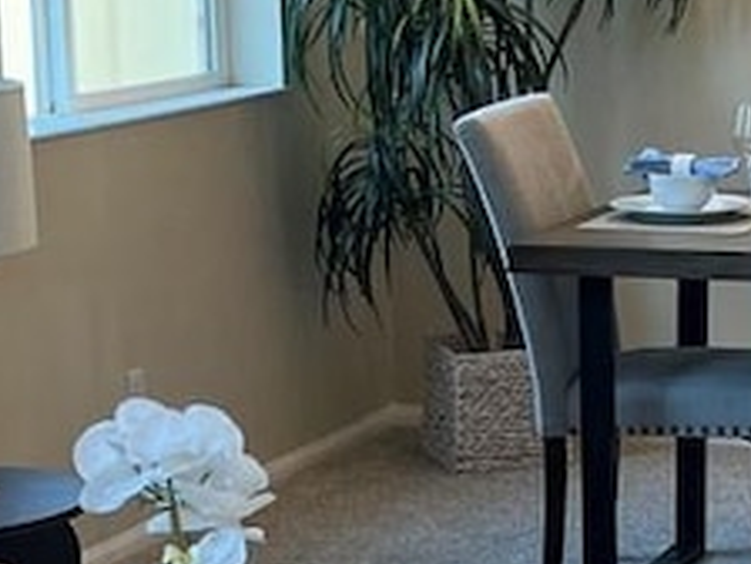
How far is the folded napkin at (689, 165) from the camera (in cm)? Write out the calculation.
Opposite edges: (624, 168), (740, 169)
True span ~ 22.0 cm
Apparent span = sqrt((740 - 624)**2 + (169 - 168)**2) = 116 px
Focal length ~ 2560 px
Depth = focal length * true span / apparent span = 2560 * 22.0 / 116 = 485.5 cm
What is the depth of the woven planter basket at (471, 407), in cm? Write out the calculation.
Opposite edges: (450, 342), (450, 474)
True span ~ 30.3 cm
Apparent span = 474 - 342 = 132 px
Depth = focal length * true span / apparent span = 2560 * 30.3 / 132 = 587.6 cm
